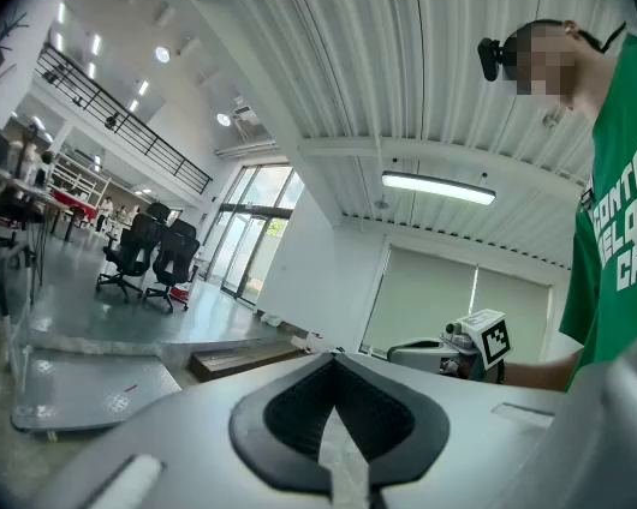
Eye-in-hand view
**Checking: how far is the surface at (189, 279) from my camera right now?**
around 223.2 cm

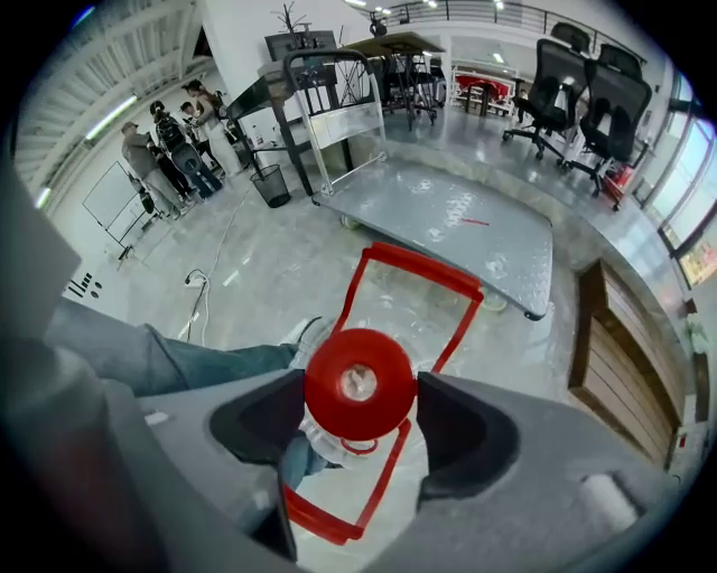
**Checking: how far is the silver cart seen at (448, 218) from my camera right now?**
around 59.8 cm

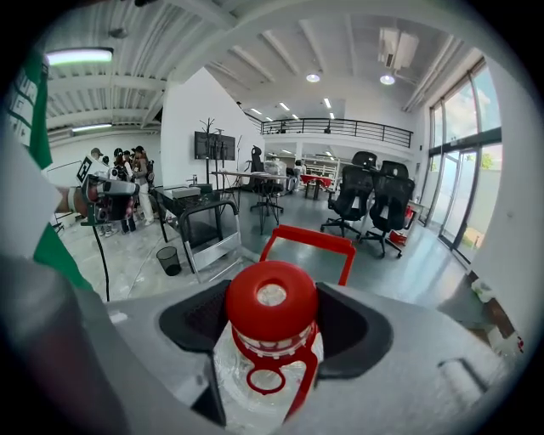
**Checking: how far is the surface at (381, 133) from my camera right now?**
around 400.5 cm

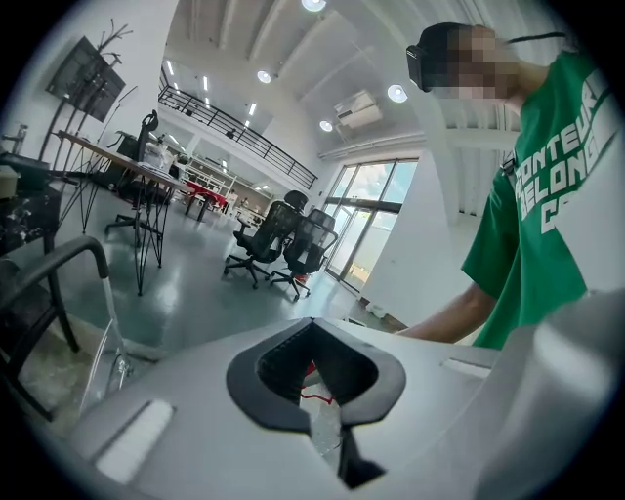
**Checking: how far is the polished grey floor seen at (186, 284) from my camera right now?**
around 98.4 cm

